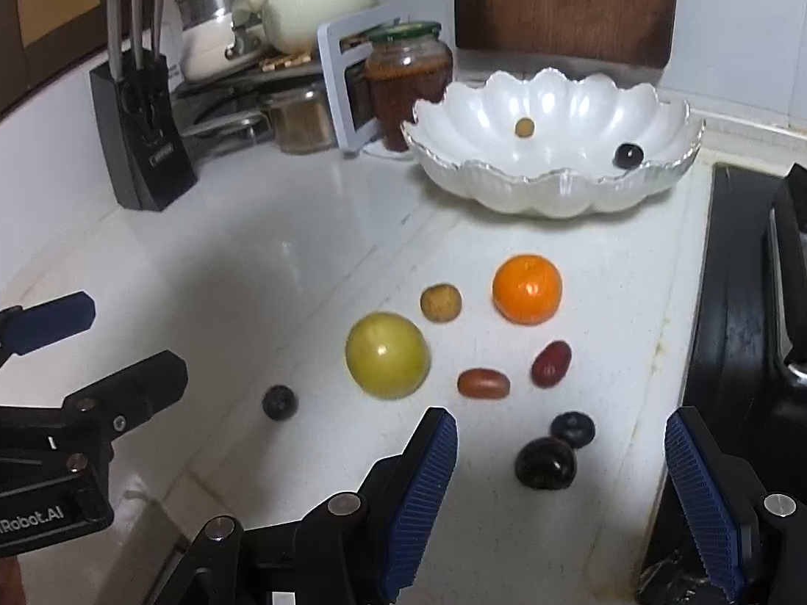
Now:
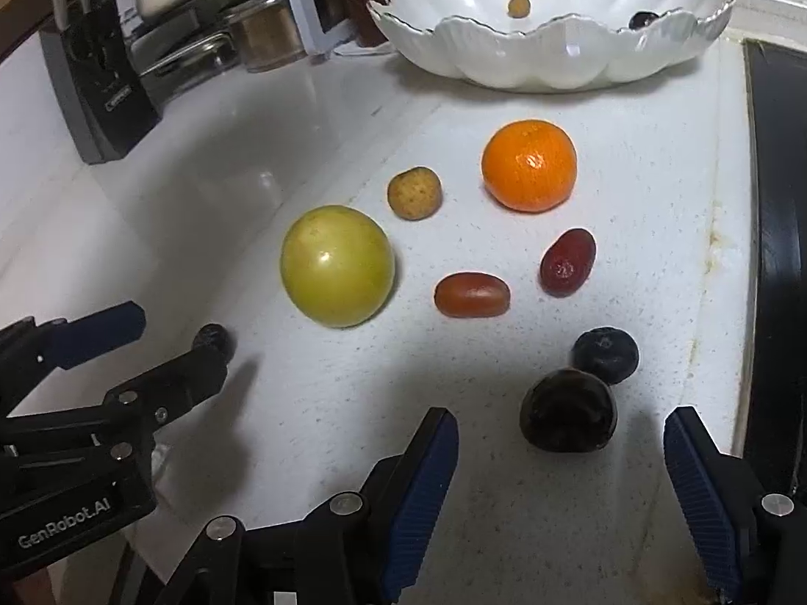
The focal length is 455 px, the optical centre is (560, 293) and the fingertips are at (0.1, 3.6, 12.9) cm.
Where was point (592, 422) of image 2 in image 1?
[562, 474]
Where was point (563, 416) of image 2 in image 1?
[542, 469]
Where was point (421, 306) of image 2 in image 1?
[446, 388]
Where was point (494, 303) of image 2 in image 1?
[498, 390]
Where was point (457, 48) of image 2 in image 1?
[474, 183]
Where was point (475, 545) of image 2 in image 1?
[472, 566]
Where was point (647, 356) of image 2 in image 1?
[602, 431]
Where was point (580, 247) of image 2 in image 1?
[561, 354]
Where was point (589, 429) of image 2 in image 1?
[559, 478]
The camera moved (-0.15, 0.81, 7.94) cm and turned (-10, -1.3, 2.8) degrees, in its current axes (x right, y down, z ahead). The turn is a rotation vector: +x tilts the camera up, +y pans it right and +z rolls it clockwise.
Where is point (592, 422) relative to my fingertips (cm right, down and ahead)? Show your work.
Match in image 1: (562, 474)
Lens distortion: too large to triangulate
Estimated depth ≈ 12.8 cm
Right of the camera ≈ 0.9 cm
Down from the camera ≈ 3.8 cm
Offset = (right, down, depth) - fingertips = (0.9, 3.8, 12.8) - (0.1, 3.6, 12.9) = (0.8, 0.2, -0.1) cm
Is that point where the fingertips would close? yes
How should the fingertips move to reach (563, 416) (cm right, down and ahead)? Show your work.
Match in image 1: (542, 469)
Lens distortion: too large to triangulate
Estimated depth ≈ 12.9 cm
Right of the camera = (x - centre x) * depth / focal length = (563 - 560) * 12.9 / 455 = 0.1 cm
Down from the camera = (y - centre y) * depth / focal length = (416 - 293) * 12.9 / 455 = 3.5 cm
Offset = (right, down, depth) - fingertips = (0.1, 3.5, 12.9) - (0.1, 3.6, 12.9) = (0.0, -0.1, 0.0) cm
Is that point where the fingertips would close? yes
